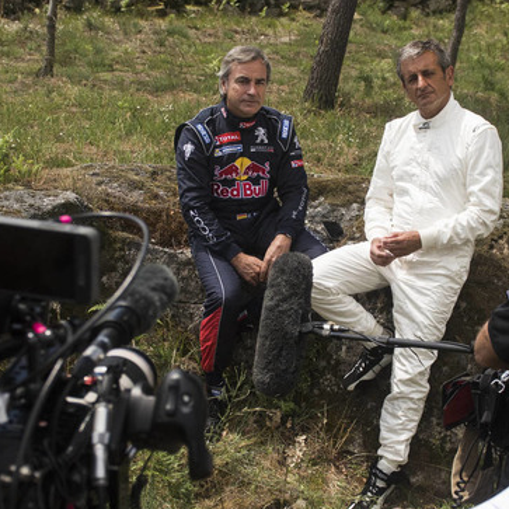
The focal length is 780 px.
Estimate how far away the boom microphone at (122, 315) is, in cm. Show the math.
Edge pixels: (171, 271), (75, 376)
Actual span across the view ≈ 29.9 cm
Span in the image = sqrt((171 - 75)^2 + (376 - 271)^2) = 142 px
Depth = focal length * actual span / span in the image = 780 * 29.9 / 142 = 164.2 cm
